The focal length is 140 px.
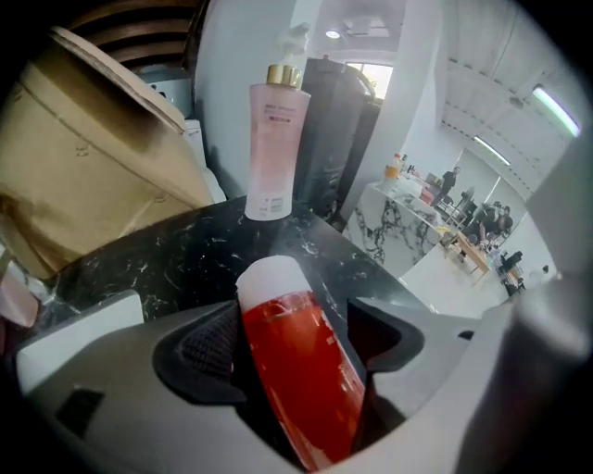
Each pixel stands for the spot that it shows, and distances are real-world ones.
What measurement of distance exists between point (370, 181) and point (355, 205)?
0.251m

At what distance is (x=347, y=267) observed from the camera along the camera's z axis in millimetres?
186

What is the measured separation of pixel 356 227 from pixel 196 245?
2.744 feet

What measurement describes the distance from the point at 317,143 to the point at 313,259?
27.31 inches

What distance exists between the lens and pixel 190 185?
225 mm

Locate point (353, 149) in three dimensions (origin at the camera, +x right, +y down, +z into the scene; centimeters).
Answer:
(49.2, -71.1, 101.1)

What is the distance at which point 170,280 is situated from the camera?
127 millimetres

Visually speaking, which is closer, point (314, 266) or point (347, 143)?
point (314, 266)

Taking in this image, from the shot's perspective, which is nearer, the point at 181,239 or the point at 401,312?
the point at 401,312

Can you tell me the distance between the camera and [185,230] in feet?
0.592

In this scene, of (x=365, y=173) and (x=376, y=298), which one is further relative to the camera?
(x=365, y=173)

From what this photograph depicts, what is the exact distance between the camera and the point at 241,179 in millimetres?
737

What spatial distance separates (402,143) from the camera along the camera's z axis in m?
0.720

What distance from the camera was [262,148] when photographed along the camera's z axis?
151 millimetres

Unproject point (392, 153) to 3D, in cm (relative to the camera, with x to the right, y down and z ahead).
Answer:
(70.5, -58.7, 80.1)

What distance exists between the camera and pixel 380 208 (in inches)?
26.24

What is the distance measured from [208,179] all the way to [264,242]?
1.864 feet

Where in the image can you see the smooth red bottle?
(302, 375)
